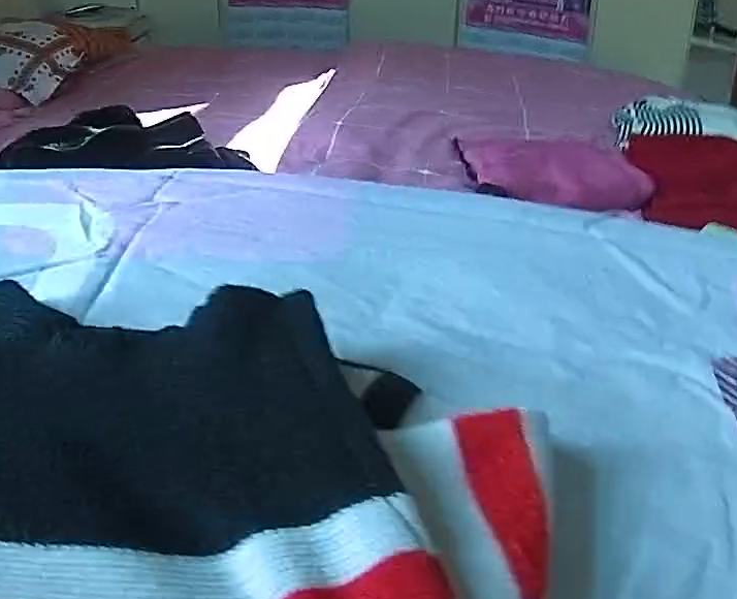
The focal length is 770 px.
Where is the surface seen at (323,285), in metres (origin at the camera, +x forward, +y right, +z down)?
(0.308, -0.018, -0.006)

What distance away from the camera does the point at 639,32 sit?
229.8cm

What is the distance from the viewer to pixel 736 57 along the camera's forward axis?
2.569m

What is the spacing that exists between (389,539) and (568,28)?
2.431m

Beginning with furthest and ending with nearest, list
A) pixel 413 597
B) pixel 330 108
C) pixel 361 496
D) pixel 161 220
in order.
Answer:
pixel 330 108 > pixel 161 220 > pixel 361 496 > pixel 413 597

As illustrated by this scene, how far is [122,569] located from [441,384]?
12.8 centimetres

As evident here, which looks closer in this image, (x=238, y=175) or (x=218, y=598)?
(x=218, y=598)

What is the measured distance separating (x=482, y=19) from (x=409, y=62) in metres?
0.791

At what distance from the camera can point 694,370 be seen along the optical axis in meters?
0.279

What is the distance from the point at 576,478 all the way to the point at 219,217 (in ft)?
0.681

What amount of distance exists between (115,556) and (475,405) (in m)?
0.128

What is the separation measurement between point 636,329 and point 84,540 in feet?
0.731

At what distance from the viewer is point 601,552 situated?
20.1 cm

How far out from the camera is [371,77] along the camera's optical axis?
1539mm

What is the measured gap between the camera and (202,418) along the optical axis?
210 mm

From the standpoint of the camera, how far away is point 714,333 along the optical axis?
30.4 centimetres

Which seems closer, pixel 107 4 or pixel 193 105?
pixel 193 105

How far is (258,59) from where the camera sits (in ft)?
6.151

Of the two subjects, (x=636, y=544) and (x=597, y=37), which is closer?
(x=636, y=544)

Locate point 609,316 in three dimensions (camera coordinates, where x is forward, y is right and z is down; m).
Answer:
(0.306, 0.098, 0.004)

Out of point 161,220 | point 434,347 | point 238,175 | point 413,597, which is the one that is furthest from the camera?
point 238,175

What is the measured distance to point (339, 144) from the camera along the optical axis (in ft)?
3.760

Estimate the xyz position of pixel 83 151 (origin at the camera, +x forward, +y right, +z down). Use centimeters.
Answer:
(88.5, -33.6, -19.0)
